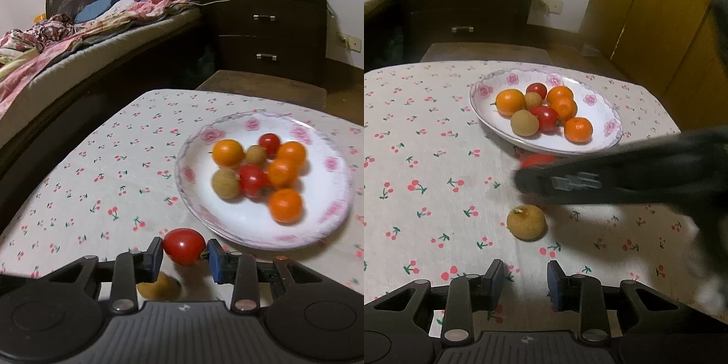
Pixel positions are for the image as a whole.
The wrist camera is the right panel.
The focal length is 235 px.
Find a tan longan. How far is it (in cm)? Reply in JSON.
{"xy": [526, 222], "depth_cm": 18.2}
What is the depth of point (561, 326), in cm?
16.2
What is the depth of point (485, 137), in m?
0.250
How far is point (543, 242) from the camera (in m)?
0.197
